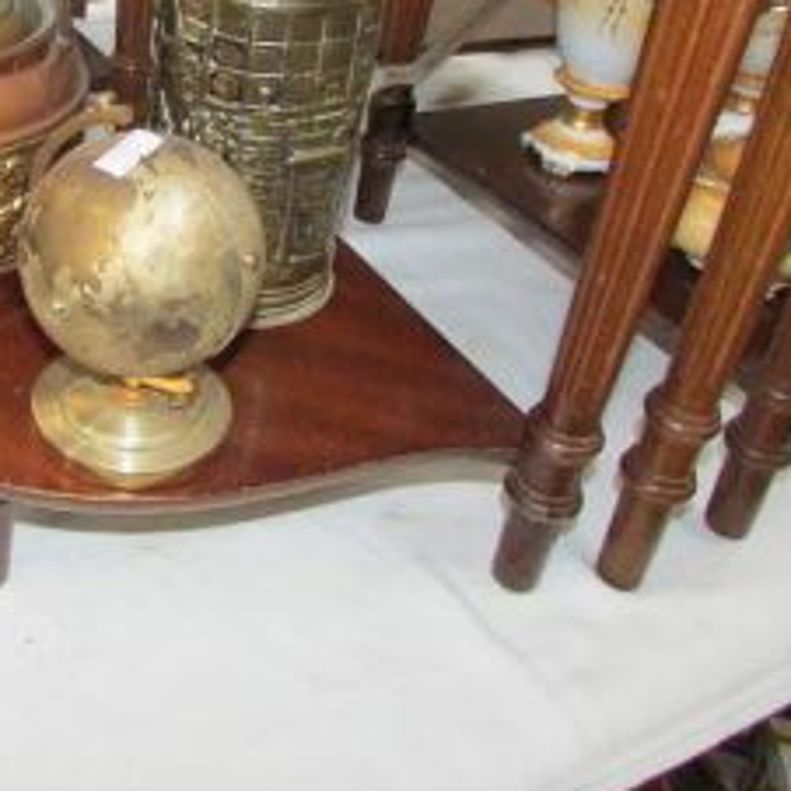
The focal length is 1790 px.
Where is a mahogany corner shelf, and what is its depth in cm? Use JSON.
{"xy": [274, 386], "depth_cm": 83.2}
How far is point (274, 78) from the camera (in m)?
0.804
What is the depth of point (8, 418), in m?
0.793
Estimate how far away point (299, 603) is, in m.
0.830
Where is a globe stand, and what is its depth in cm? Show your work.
Pixel: (131, 421)
Edge pixels: (33, 411), (229, 428)
Size in the image = sqrt((229 - 33)**2 + (428 - 411)**2) = 197 px
True size ~ 8.6 cm
Depth = focal length * true size / size in the image = 1790 * 8.6 / 197 = 78.1 cm
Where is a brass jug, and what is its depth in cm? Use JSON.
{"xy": [271, 15], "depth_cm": 79.0}
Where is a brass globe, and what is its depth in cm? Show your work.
Pixel: (138, 299)
Edge pixels: (127, 484), (145, 131)
Size in the image = sqrt((145 - 127)**2 + (484 - 131)**2) = 353 px
True size ~ 14.5 cm
Depth = focal length * true size / size in the image = 1790 * 14.5 / 353 = 73.5 cm
